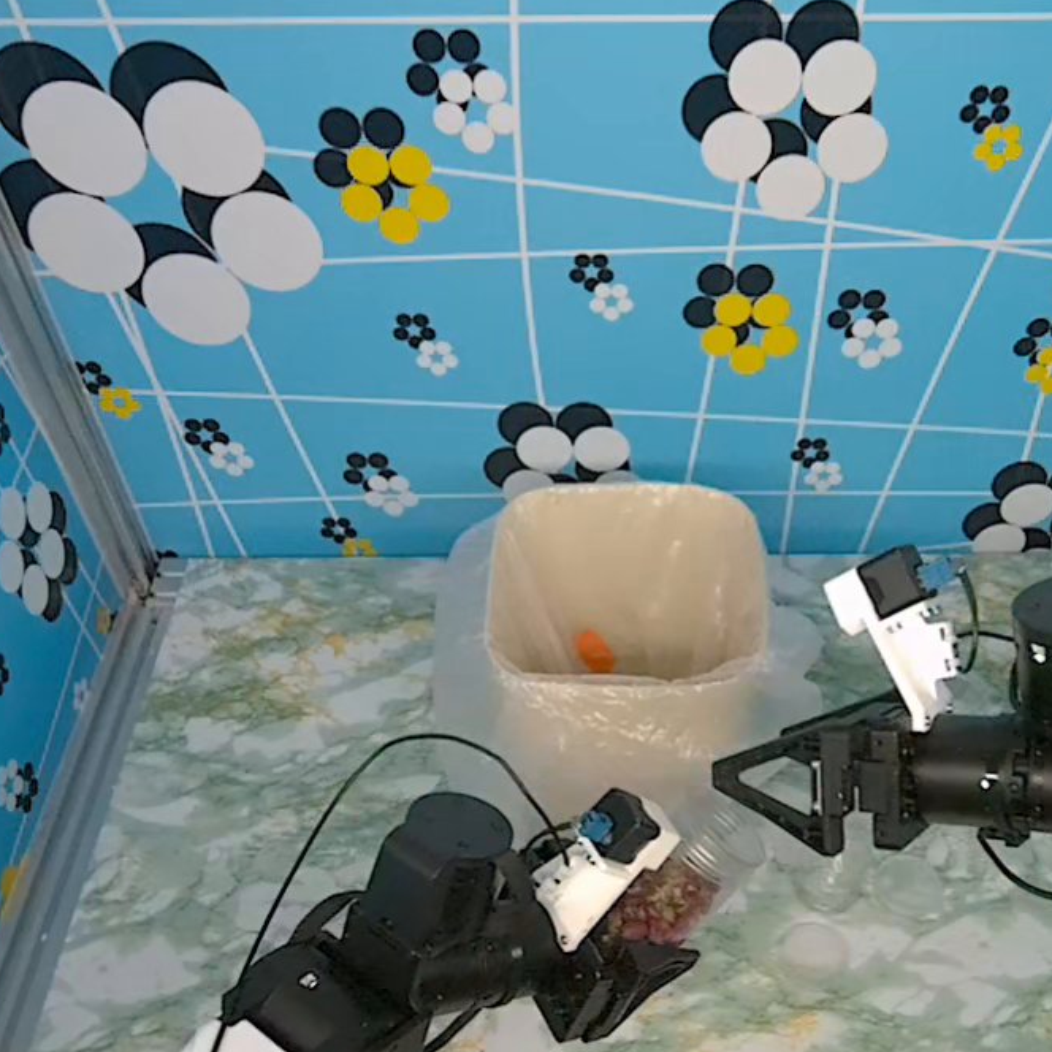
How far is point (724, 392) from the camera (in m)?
1.110
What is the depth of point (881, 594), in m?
0.593
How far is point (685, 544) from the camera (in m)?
0.953
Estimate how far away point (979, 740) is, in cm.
57.1
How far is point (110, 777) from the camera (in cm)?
108.4
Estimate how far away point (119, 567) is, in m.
1.236
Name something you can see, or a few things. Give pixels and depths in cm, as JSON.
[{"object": "clear jar lid", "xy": [811, 946], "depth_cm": 96.0}]
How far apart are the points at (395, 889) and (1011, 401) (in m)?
0.811
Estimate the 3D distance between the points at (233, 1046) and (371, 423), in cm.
72.7
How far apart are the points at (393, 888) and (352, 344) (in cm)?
64.6
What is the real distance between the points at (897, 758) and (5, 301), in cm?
85.7
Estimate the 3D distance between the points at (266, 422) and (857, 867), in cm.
69.3
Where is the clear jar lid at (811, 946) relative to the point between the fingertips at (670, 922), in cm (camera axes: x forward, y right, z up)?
20.6, 12.5, -6.4
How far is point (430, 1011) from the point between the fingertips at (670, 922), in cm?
20.5
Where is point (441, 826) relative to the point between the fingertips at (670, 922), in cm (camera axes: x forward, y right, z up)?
-15.2, -12.5, 8.3
